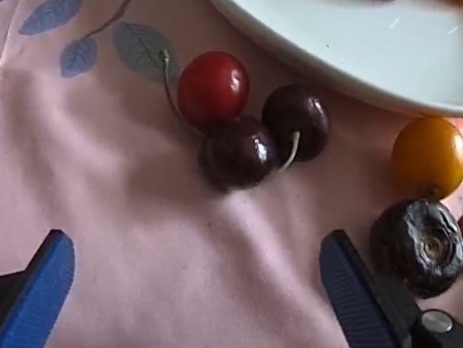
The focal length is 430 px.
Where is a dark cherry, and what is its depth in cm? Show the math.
Position in the image: (289, 110)
Opposite edges: (279, 87), (314, 157)
Span in pixels = sqrt((314 - 279)**2 + (157 - 87)**2) = 78 px
Real span ~ 3.1 cm
Distance = focal length * real span / span in pixels = 430 * 3.1 / 78 = 17.1 cm
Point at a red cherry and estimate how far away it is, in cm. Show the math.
Position in the image: (212, 91)
Opposite edges: (178, 107), (245, 71)
Span in pixels = sqrt((245 - 178)**2 + (107 - 71)**2) = 76 px
Real span ~ 3.0 cm
Distance = focal length * real span / span in pixels = 430 * 3.0 / 76 = 17.0 cm
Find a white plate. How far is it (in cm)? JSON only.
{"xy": [429, 53], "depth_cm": 22.3}
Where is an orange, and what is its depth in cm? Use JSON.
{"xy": [429, 150], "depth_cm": 15.3}
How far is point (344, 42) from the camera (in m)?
0.213
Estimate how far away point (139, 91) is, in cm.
18.3
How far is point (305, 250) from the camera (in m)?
0.153
